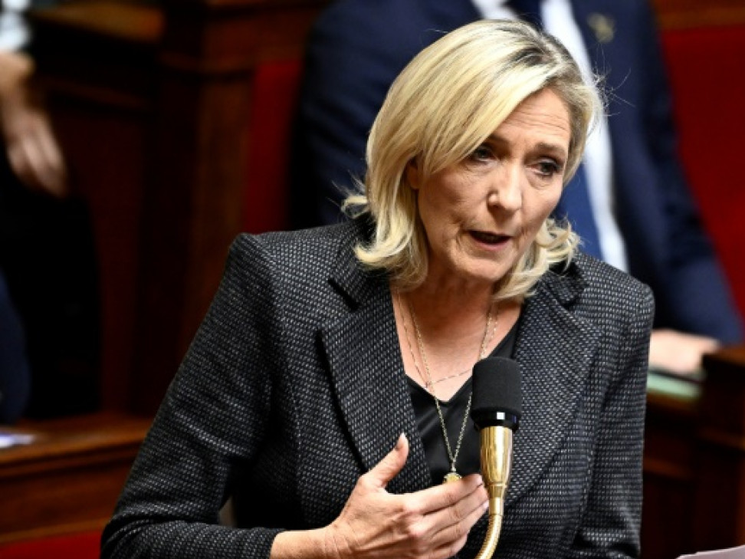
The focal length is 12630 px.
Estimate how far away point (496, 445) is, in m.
10.726
